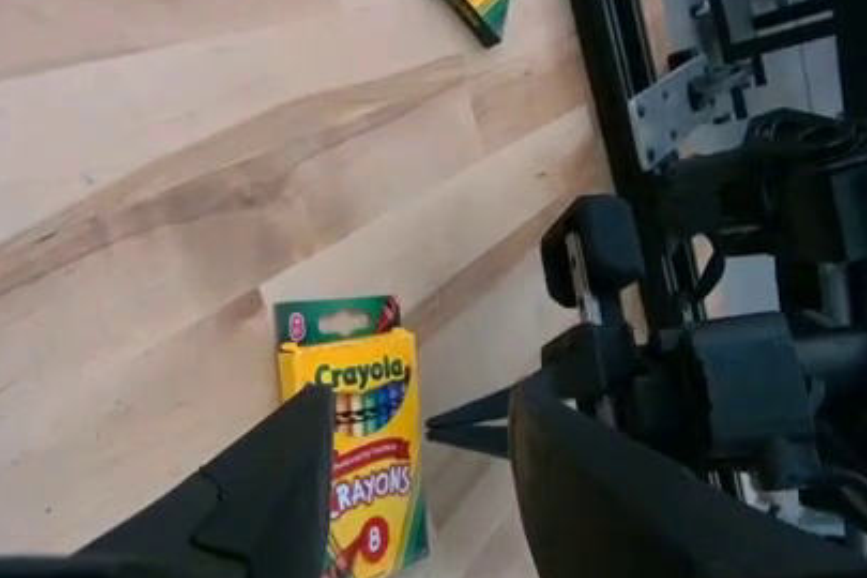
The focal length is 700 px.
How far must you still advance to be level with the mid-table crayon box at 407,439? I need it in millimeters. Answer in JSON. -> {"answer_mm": 158}
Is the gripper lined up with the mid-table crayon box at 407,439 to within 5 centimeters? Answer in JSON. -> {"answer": false}
